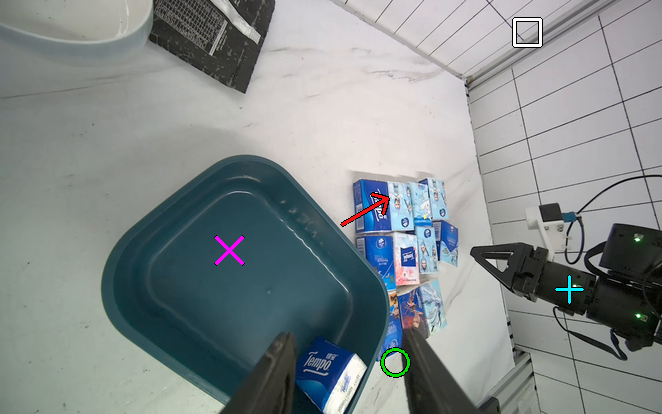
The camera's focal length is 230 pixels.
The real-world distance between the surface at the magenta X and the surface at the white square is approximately 78.7cm.
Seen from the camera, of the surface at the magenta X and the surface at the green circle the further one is the surface at the green circle.
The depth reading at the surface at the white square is 56.5cm.
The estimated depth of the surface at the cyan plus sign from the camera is 30.1cm.
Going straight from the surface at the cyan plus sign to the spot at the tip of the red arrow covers 25.8cm.
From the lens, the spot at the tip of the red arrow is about 35.8cm away.
